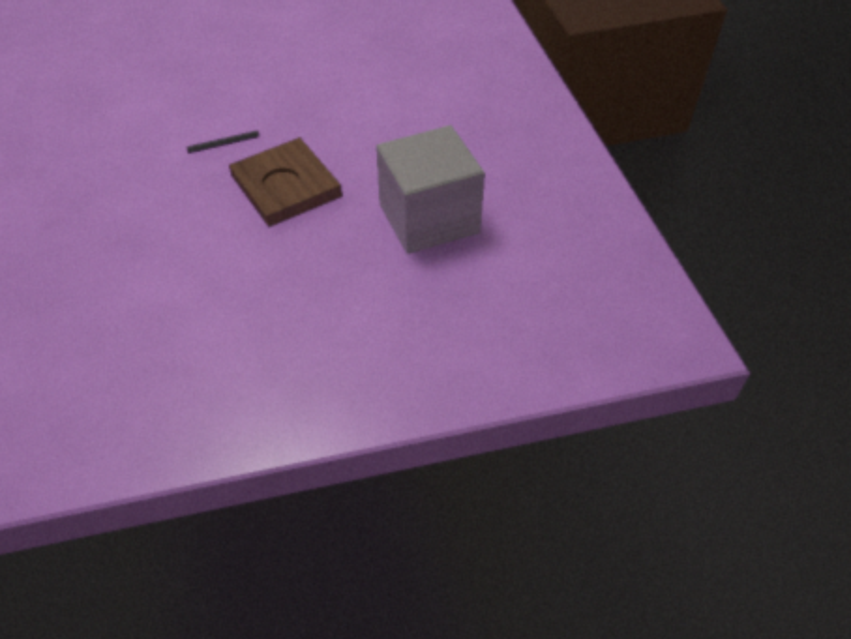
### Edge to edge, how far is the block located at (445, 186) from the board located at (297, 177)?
28 mm.

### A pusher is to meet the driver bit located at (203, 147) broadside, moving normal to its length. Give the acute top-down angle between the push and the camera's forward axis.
20°.

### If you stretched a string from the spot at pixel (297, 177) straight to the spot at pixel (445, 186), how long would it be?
127 mm.

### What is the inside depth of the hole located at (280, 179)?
4 mm.

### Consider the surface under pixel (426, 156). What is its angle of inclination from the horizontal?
0°.

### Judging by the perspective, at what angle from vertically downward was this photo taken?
40°.

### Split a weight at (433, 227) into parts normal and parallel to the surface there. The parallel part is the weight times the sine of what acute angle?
90°.

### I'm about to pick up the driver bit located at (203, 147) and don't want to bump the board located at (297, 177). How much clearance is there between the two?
29 mm.

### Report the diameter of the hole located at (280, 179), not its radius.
26 mm.

